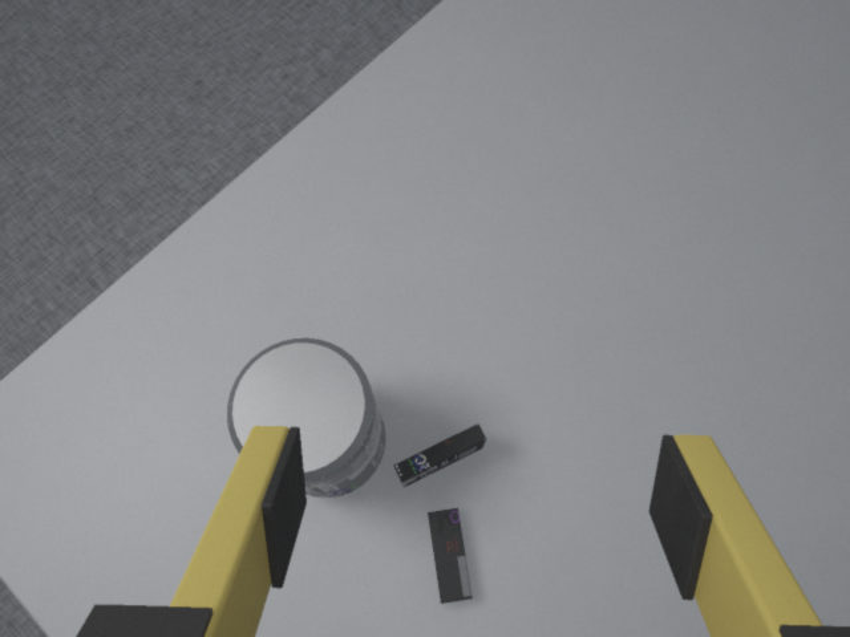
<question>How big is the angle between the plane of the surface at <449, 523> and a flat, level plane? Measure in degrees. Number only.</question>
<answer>0</answer>
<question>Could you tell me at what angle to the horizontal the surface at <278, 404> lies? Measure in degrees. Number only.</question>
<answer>0</answer>
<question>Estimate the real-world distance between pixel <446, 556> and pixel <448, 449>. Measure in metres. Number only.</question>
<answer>0.066</answer>
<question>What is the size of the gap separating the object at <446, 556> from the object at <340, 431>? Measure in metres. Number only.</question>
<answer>0.042</answer>
